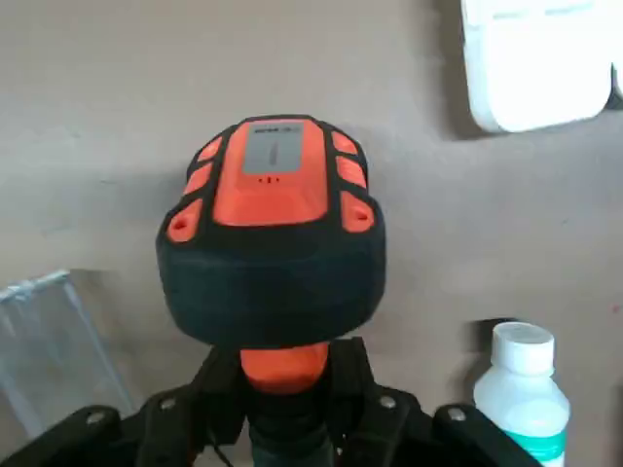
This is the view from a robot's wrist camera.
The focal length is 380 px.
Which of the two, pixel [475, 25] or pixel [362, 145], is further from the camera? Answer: pixel [362, 145]
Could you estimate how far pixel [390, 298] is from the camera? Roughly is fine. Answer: 22 centimetres
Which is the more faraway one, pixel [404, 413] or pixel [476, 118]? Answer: pixel [476, 118]
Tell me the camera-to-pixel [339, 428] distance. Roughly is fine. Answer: 11 centimetres
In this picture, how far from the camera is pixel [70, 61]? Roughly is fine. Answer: 20 centimetres
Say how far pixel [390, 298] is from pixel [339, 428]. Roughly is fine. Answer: 11 centimetres
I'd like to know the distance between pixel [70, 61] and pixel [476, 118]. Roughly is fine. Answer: 21 centimetres
